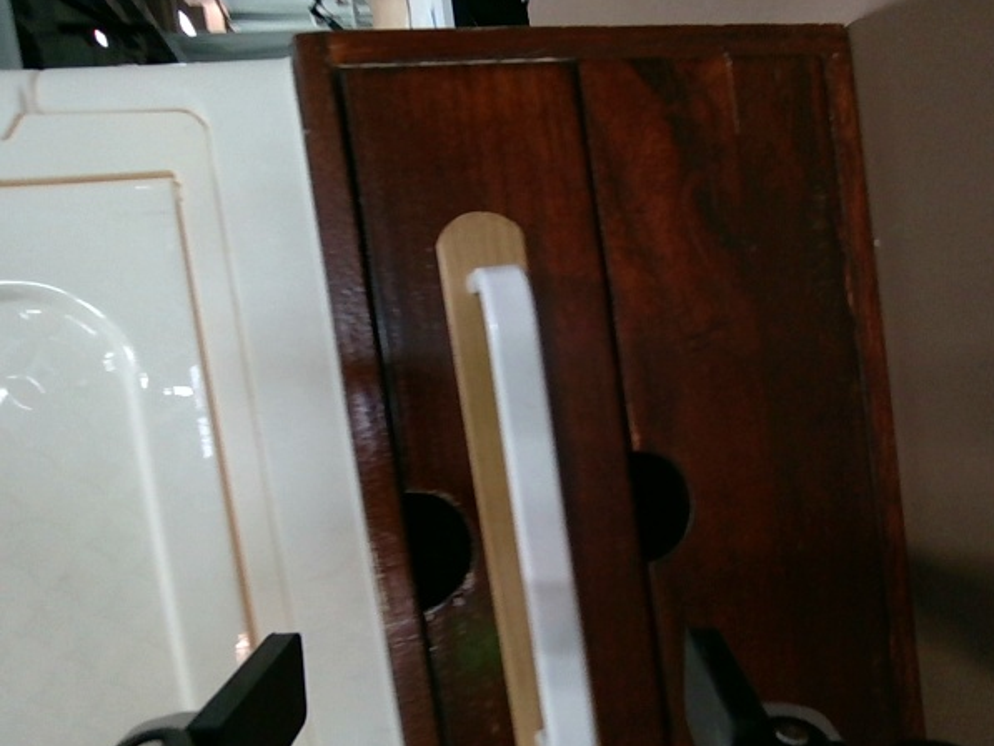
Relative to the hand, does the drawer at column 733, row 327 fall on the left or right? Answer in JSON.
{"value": "right"}
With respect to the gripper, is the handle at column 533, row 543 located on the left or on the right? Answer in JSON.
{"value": "right"}
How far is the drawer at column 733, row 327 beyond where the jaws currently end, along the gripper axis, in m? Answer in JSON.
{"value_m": 0.083}
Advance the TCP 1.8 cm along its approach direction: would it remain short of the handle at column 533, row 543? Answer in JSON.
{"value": true}
